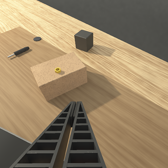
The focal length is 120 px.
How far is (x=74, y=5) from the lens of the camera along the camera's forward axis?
243.8 centimetres

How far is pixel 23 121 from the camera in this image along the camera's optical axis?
21.6 centimetres

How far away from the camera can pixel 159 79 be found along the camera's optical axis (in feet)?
0.837

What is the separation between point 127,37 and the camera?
1.578 m

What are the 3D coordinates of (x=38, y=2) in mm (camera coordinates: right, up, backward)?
(-225, 404, -619)

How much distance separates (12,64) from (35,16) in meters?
0.296

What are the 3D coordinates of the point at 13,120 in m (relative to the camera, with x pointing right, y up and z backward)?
(-0.120, -0.062, -0.219)

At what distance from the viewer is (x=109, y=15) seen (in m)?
2.049

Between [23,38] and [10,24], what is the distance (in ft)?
0.436

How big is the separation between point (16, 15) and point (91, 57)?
1.358 feet

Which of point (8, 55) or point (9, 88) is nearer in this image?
point (9, 88)

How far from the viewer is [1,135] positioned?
196 millimetres

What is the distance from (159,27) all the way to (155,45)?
503 mm

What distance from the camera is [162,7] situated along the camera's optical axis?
217.6cm

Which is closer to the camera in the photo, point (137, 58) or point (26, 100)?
point (26, 100)

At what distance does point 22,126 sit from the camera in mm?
210

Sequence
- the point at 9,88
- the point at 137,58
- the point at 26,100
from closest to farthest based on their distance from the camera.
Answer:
the point at 26,100 < the point at 9,88 < the point at 137,58

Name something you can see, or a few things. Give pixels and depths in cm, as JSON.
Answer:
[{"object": "phone", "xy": [0, 146], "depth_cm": 18.4}, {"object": "box", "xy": [62, 79], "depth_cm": 21.9}, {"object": "nut", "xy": [57, 69], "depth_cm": 22.4}, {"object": "block", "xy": [84, 40], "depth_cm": 31.0}, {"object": "plug", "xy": [19, 51], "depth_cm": 33.7}, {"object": "coin", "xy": [37, 39], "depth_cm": 38.6}]
